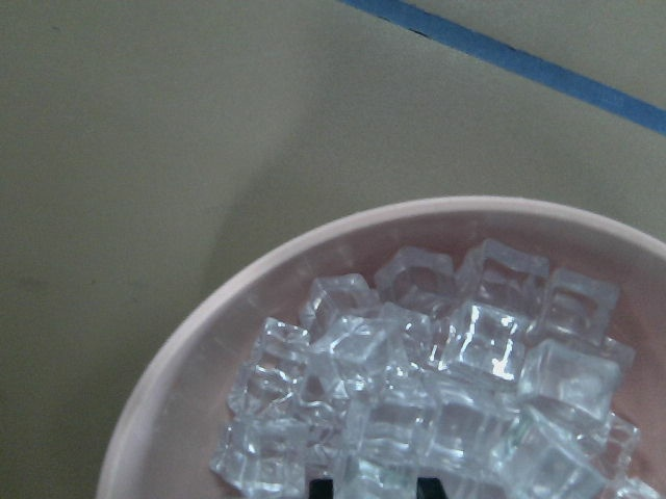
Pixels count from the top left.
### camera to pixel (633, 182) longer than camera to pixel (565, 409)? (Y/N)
Y

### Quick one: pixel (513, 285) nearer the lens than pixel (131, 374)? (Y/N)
Y

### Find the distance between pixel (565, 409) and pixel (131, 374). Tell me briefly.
Roughly 18.4 cm in a straight line.

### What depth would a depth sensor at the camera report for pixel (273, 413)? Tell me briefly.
It's 17.4 cm away.

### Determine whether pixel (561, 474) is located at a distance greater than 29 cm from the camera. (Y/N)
N

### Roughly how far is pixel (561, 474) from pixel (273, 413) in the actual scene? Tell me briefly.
About 9.9 cm apart.

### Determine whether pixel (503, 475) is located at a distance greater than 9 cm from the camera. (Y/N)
Y

